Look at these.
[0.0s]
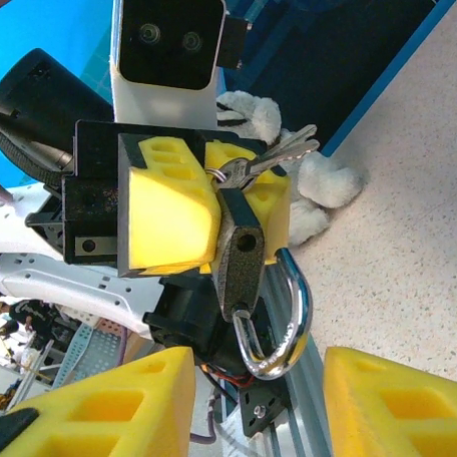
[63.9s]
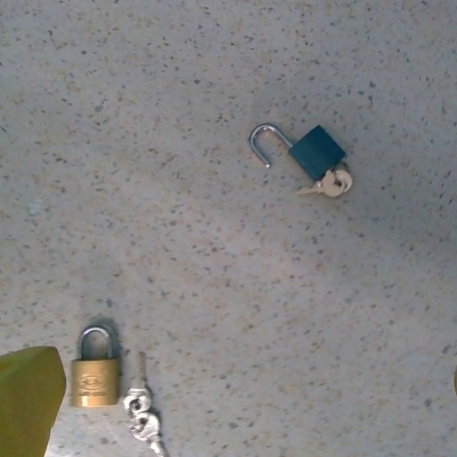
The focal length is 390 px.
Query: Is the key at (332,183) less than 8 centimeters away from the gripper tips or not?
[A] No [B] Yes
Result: A
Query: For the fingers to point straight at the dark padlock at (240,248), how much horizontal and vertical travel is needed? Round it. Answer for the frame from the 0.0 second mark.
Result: 1 centimeter left, then 2 centimeters up
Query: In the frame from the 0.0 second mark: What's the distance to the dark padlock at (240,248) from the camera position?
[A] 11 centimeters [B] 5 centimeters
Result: A
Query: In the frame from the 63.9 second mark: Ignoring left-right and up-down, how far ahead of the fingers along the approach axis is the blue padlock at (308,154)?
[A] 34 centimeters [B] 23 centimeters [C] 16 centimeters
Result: C
